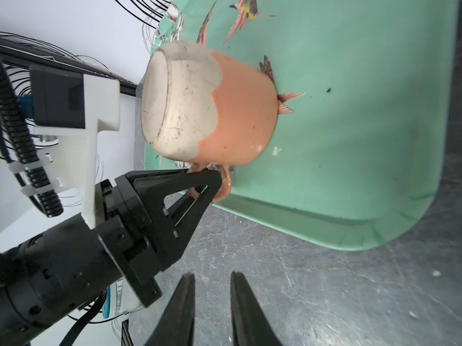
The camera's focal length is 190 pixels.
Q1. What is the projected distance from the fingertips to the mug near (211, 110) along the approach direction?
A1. 3 in.

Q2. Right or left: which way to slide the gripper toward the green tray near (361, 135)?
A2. Right.

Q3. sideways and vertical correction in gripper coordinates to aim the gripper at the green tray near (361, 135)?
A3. 4 in to the right / 2 in up.

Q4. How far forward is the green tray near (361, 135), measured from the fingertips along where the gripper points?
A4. 2 in.

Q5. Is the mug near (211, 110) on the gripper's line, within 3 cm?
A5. Nope.

